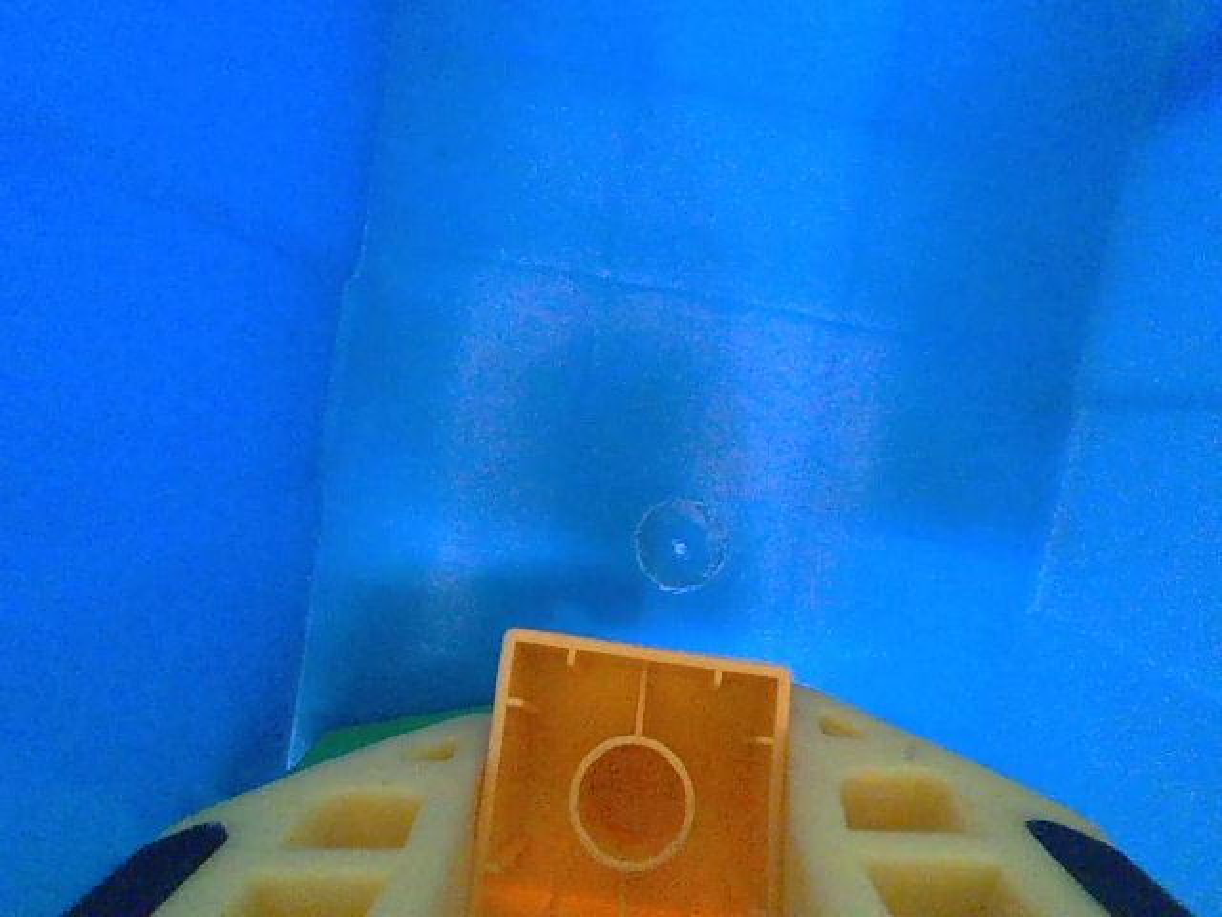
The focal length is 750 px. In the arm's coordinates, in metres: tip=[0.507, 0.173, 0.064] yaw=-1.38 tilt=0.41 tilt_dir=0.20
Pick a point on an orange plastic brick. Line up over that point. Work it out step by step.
Orange plastic brick: at (634, 772)
Spot straight below the gripper: (622, 741)
Gap right in the picture ≈ 0.002 m
Gap up in the picture ≈ 0.001 m
Picture right, in the arm's axes = (cos(yaw), sin(yaw)) = (cos(-1.38), sin(-1.38)) = (0.190, -0.982)
Picture up, in the arm's axes = (-sin(yaw), cos(yaw)) = (0.982, 0.190)
Move = gap right · picture right + gap up · picture up = 0.002 · (0.190, -0.982) + 0.001 · (0.982, 0.190) = (0.001, -0.002) m
Goal = tip + move = (0.507, 0.173) + (0.001, -0.002) = (0.508, 0.171) m
Length of the move = √(0.001² + (-0.002)²) = 0.002 m
Lined up to begin with (within 0.02 m)? 0.002 < 0.02, so yes
